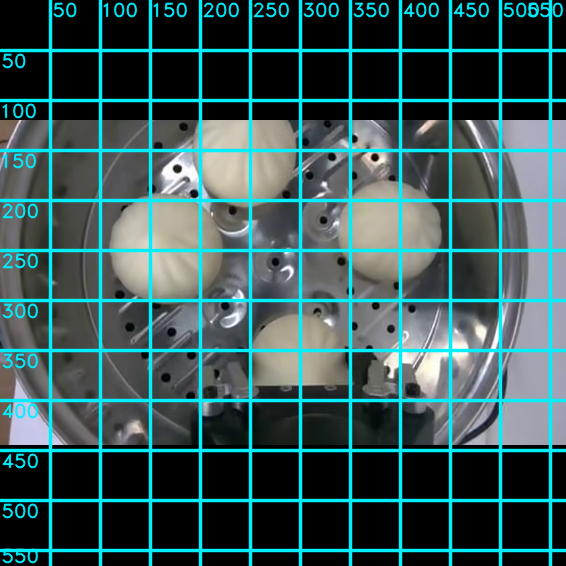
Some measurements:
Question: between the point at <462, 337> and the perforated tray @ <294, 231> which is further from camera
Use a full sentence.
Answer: Comparing the perforated tray @ <294, 231> and the point at <462, 337>, the more distant object is the perforated tray @ <294, 231>.

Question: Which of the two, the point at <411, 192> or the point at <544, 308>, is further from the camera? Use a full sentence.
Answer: Out of the point at <411, 192> and the point at <544, 308>, the one further from the camera is the point at <544, 308>.

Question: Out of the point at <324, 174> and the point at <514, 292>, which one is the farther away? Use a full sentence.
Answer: Ranking the point at <324, 174> and the point at <514, 292> by depth, the farther comes out as the point at <324, 174>.

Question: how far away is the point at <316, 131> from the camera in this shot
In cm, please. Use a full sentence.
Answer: The point at <316, 131> lies at roughly 24.7 cm from the camera.

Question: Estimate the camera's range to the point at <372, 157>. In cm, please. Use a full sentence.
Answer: Measured from the camera, the point at <372, 157> is 25.1 cm away.

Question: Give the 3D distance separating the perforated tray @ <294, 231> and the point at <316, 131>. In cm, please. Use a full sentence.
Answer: The perforated tray @ <294, 231> and the point at <316, 131> sit about 8.3 cm from each other.

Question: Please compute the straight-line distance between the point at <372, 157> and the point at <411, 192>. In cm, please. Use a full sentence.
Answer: The segment joining the point at <372, 157> and the point at <411, 192> has a length of 6.0 cm.

